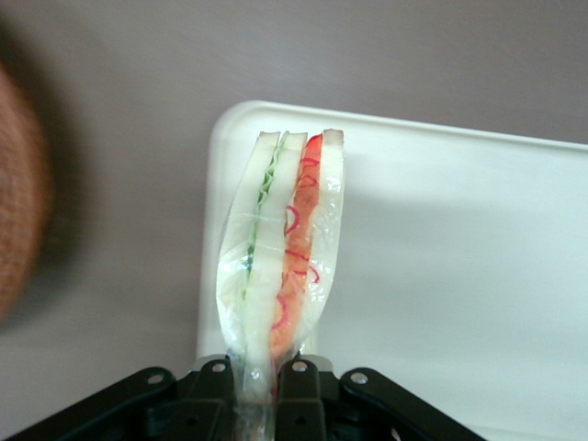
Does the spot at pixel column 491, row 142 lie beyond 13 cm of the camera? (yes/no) Yes
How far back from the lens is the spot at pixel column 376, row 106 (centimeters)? 25.5
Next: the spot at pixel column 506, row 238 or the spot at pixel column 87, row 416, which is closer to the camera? spot at pixel column 87, row 416
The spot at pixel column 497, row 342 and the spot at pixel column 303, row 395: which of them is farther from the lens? spot at pixel column 497, row 342
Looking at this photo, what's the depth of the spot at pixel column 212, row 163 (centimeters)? 27.1
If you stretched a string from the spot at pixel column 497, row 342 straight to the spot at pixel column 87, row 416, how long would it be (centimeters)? 30.4
